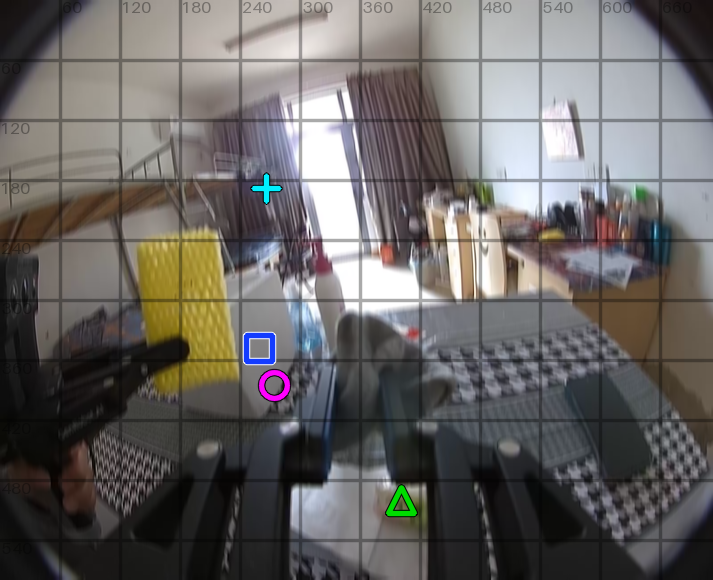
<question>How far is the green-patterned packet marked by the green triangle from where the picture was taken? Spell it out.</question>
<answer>Eighteen centimetres</answer>
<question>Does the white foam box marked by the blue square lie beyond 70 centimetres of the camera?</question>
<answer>Nope</answer>
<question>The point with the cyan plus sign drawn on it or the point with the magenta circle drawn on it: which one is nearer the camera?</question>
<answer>The point with the magenta circle drawn on it</answer>
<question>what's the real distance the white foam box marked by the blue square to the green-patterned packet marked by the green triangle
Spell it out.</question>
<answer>Twenty-six centimetres</answer>
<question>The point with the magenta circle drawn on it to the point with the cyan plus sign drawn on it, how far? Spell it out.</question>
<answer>Three hundred forty-three centimetres</answer>
